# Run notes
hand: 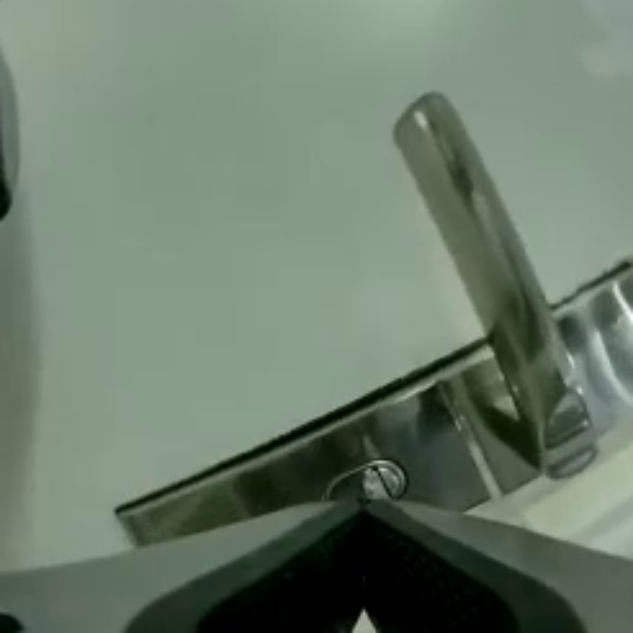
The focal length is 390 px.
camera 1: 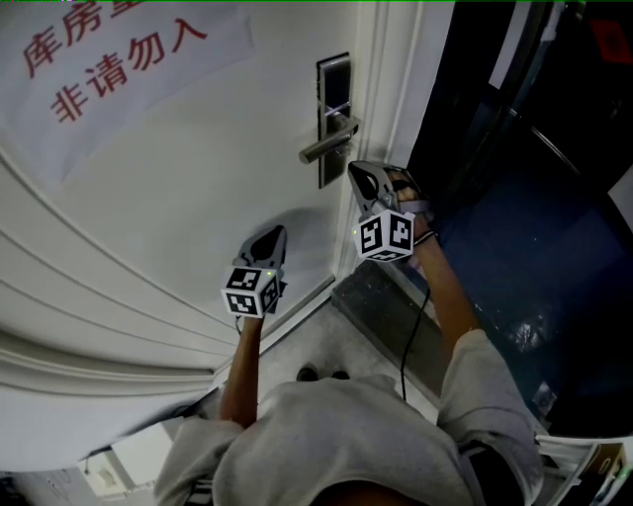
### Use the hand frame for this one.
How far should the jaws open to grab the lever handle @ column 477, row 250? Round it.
2 centimeters

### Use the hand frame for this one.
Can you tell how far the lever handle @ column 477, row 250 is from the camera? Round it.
11 centimeters

